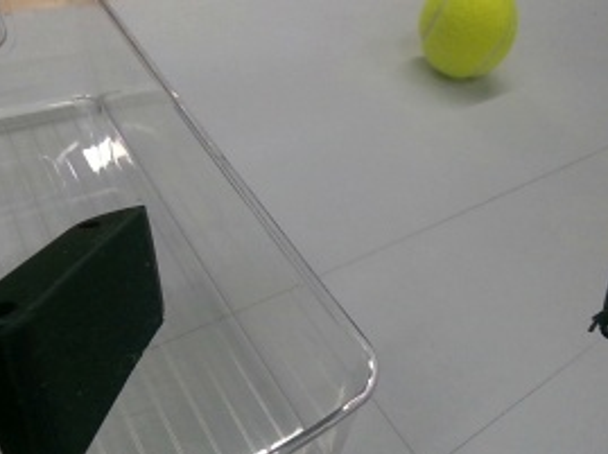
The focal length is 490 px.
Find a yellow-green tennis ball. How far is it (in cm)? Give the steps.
Pixel: (466, 28)
Endpoints: (423, 39), (514, 39)
Span in pixels = 514 - 423 = 91 px
Real span ≈ 5.9 cm
Distance = focal length · real span / span in pixels = 490 · 5.9 / 91 = 31.8 cm
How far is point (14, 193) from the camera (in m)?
0.223
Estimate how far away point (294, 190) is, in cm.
25.3
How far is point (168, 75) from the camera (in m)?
0.307
